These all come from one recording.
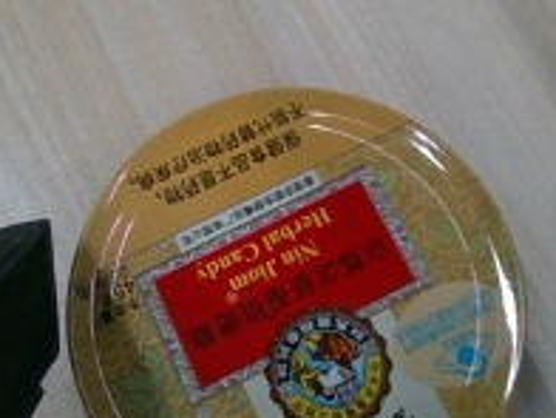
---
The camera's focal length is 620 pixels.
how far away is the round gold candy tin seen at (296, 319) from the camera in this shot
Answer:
9.4 cm
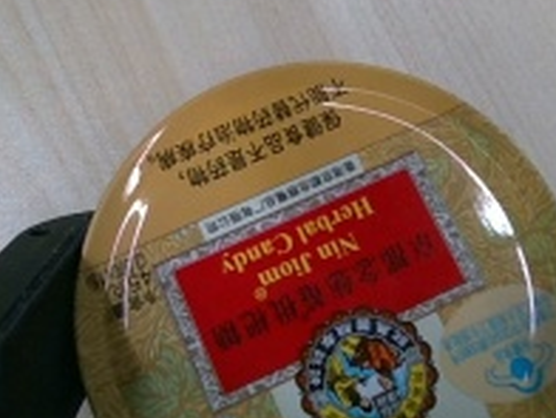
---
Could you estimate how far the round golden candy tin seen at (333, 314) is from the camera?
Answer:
7.6 cm
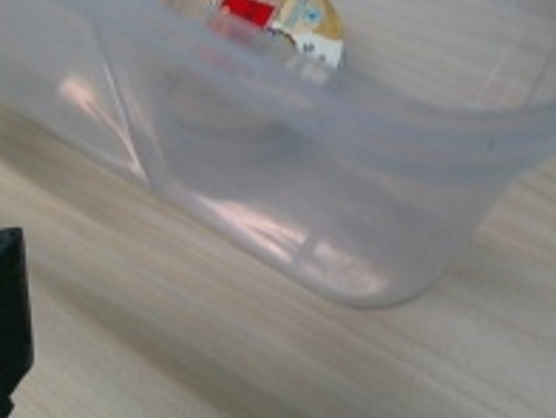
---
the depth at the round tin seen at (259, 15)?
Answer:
20.5 cm
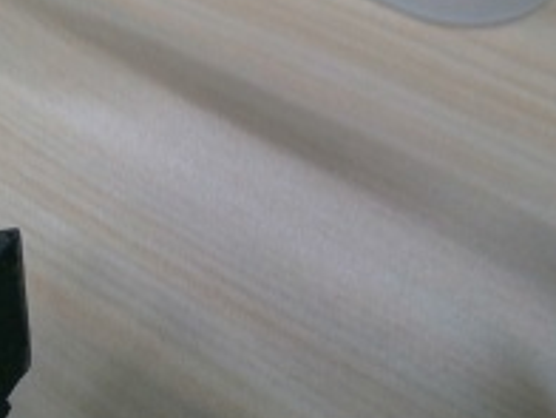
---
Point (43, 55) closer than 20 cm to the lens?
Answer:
yes
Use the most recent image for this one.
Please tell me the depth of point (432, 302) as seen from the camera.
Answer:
11.5 cm
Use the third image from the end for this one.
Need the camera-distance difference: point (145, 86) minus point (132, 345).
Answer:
4.2 cm
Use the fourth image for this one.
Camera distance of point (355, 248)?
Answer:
11.9 cm
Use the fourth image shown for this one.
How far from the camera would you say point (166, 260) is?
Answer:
11.7 cm
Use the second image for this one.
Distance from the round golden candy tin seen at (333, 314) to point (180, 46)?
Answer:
6.7 cm
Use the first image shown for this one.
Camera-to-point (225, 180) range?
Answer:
9.9 cm
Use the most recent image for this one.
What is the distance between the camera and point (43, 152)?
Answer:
12.6 cm
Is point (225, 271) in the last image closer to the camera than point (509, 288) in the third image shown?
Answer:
yes
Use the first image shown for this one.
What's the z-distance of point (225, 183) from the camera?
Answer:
9.9 cm
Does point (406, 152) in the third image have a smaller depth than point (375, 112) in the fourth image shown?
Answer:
no
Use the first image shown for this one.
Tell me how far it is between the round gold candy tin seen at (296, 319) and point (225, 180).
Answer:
2.5 cm
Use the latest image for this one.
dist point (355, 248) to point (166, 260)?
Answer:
3.6 cm
